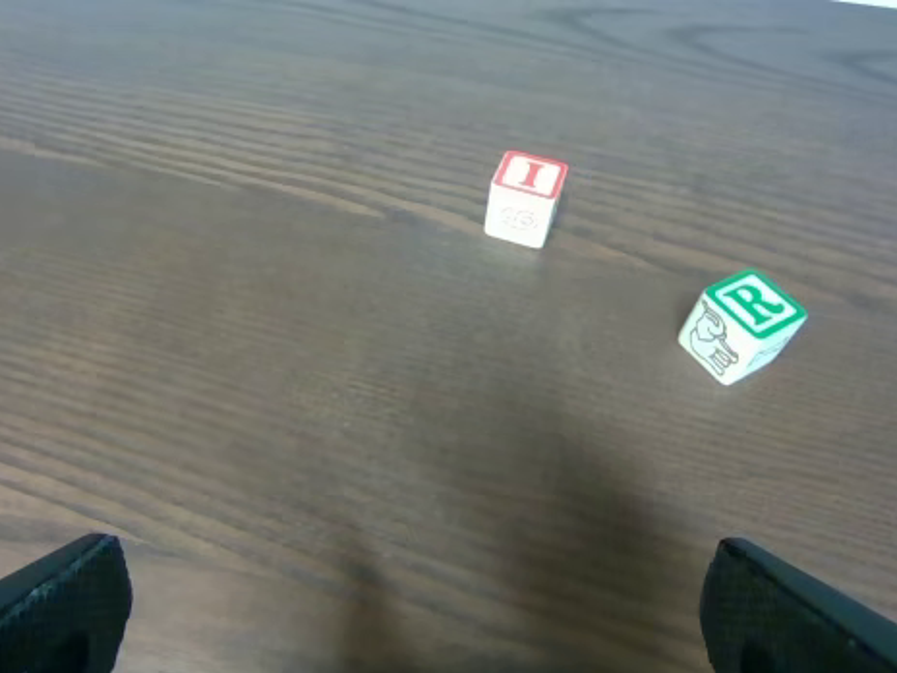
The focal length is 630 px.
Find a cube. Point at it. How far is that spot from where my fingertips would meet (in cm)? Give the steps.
Where the fingertips would meet: pixel (403, 571), depth ≈ 9.5 cm
Cube: pixel (747, 318), depth ≈ 24.1 cm
Ahead = object depth − fingertip depth = 24.1 − 9.5 = 14.6 cm
Right of the fingertips ≈ 13.1 cm
Down from the fingertips ≈ -4.5 cm
Total distance = √(ahead² + right² + down²) = √(14.6² + 13.1² + (-4.5)²) = 20.1 cm
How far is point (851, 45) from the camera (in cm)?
44.5
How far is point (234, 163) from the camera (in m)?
0.342
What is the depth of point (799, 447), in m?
0.241
